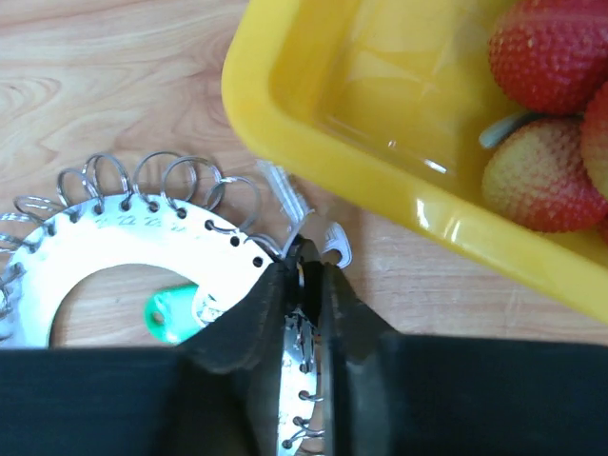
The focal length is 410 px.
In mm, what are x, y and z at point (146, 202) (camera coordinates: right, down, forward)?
(-63, -10, 162)

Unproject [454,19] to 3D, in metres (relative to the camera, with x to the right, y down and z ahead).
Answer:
(0.054, -0.075, 0.145)

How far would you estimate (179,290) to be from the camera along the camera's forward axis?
0.17 m

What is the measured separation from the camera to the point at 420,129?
15.1 centimetres

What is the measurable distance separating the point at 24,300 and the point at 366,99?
0.16 meters

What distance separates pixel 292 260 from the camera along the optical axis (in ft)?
0.49

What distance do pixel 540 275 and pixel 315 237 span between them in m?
0.08

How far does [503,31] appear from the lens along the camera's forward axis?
117mm

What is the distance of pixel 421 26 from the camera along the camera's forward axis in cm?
14.7

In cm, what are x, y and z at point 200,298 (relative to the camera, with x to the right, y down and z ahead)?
(-4.2, 2.9, 16.6)

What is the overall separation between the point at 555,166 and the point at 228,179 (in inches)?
4.36

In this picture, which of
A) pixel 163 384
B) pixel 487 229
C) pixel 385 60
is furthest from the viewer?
pixel 385 60

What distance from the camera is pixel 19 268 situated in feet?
0.55

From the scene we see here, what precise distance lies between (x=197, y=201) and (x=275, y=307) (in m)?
0.08

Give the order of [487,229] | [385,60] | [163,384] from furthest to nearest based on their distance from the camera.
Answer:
[385,60] → [487,229] → [163,384]

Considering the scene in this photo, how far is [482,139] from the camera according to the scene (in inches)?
5.74

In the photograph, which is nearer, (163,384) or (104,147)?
(163,384)

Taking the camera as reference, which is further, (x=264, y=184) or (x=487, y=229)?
(x=264, y=184)

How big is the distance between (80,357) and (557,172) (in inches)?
4.82

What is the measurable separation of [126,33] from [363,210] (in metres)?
0.12

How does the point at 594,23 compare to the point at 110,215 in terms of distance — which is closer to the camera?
the point at 594,23

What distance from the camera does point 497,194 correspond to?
0.406 ft

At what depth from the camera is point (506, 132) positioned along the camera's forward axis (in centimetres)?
13.9
